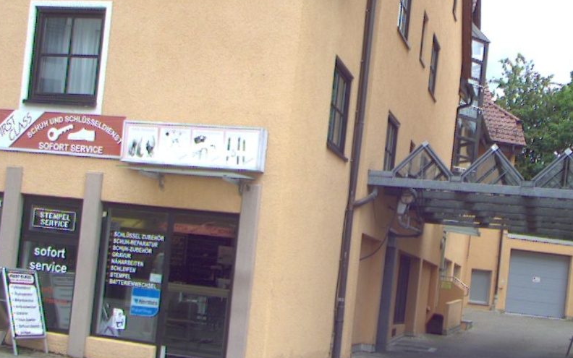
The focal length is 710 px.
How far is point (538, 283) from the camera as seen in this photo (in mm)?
28715

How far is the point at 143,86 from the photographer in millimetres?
9773

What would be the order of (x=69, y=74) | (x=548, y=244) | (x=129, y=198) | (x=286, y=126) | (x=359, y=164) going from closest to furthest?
(x=286, y=126) < (x=129, y=198) < (x=69, y=74) < (x=359, y=164) < (x=548, y=244)

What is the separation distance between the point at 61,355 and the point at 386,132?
667 cm

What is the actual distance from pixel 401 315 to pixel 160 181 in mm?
9105

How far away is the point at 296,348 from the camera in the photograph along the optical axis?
9625mm

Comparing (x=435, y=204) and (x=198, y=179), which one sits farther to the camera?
(x=435, y=204)

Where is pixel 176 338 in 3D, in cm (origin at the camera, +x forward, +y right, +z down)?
(1174, -180, 253)

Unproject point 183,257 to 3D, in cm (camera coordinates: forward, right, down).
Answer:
(1458, -206, 153)

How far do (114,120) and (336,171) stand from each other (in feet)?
10.6

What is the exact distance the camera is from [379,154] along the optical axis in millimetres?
12646

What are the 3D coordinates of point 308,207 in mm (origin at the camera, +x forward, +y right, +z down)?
(9824, 317, 375)

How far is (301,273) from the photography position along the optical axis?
380 inches

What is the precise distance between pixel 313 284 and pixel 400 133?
4932 mm

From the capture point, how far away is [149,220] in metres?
14.0

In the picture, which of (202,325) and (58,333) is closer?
(58,333)

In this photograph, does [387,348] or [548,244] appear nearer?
[387,348]

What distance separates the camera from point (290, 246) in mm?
9206

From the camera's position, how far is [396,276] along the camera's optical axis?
14722 millimetres

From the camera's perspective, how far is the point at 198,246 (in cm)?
1420

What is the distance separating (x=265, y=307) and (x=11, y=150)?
13.8 ft

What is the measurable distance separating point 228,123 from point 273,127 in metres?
0.61

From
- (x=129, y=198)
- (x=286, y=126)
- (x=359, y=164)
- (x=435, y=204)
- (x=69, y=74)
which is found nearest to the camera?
(x=286, y=126)
